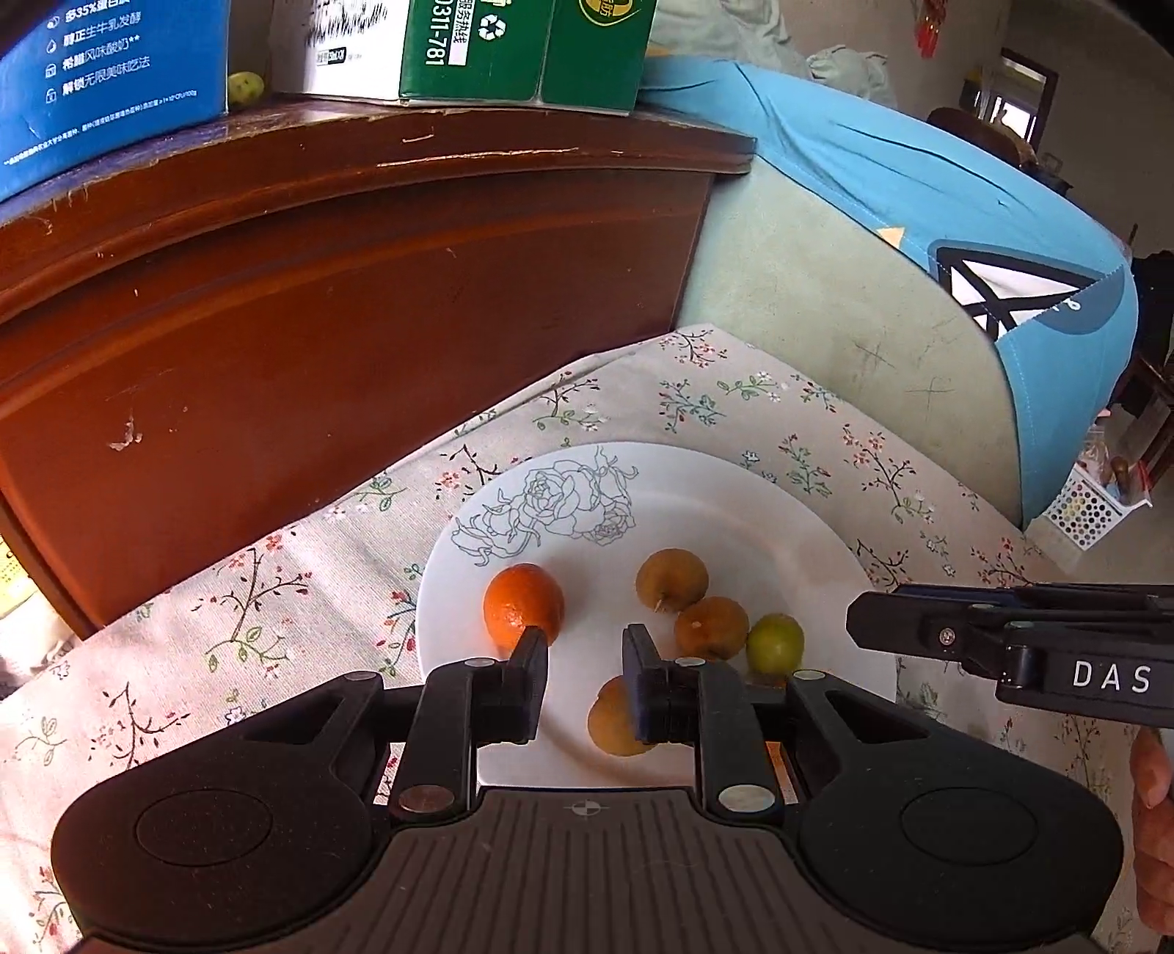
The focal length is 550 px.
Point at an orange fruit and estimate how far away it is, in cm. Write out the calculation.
Position in the image: (523, 607)
Endpoints: (482, 619), (563, 594)
Apparent span = √((563 − 482)² + (619 − 594)²) = 85 px
True span ≈ 3.0 cm
Distance from the camera = focal length × true span / apparent span = 550 × 3.0 / 85 = 19.4 cm
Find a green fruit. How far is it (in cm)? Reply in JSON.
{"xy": [775, 643], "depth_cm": 19.1}
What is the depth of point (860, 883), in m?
0.042
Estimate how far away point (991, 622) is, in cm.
11.7
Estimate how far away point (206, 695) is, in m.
0.165
